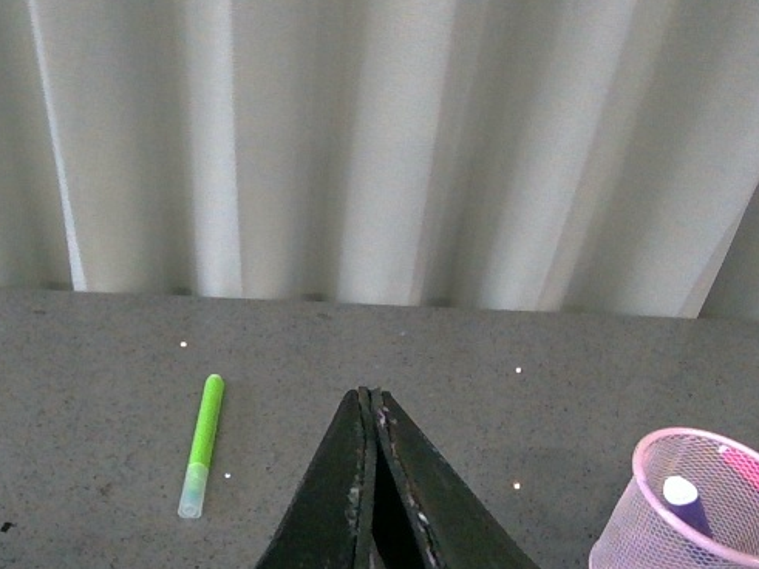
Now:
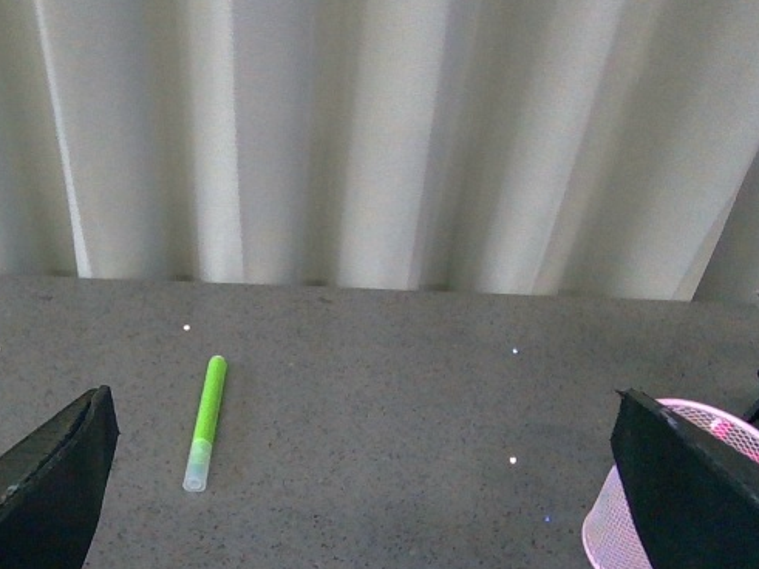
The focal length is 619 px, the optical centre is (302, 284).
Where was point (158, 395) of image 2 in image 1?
[153, 415]
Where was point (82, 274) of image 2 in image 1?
[77, 287]
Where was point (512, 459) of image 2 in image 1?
[516, 485]
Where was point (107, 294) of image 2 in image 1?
[102, 308]
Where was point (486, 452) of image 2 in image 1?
[489, 477]
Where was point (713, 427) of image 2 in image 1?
[720, 453]
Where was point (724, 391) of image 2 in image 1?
[732, 413]
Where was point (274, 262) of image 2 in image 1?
[273, 275]
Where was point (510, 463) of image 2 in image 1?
[514, 488]
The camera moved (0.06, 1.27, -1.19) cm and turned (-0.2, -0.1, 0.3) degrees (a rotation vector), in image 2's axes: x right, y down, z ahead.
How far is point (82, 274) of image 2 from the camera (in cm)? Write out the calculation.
Match in image 1: (77, 287)
Lens distortion: small
Without the rotation = (77, 287) rotated by (0.2, 0.1, -0.3) degrees = (78, 286)
Parallax in y = 286 − 274 = 12 px
Pixels from centre = 286 − 284 = 2 px
Depth = (focal length × move down − pixels from centre × move ahead) / parallax = (619 × 1.27 − 2 × (-1.19)) / 12 = (786.13 − (-2.38)) / 12 = 788.51 / 12 = 65.7 cm
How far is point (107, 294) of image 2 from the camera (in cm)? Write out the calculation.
Match in image 1: (102, 308)
Lens distortion: small
Without the rotation = (102, 308) rotated by (0.2, 0.1, -0.3) degrees = (103, 307)
Parallax in y = 307 − 294 = 13 px
Pixels from centre = 307 − 284 = 23 px
Depth = (focal length × move down − pixels from centre × move ahead) / parallax = (619 × 1.27 − 23 × (-1.19)) / 13 = (786.13 − (-27.37)) / 13 = 813.5 / 13 = 62.6 cm
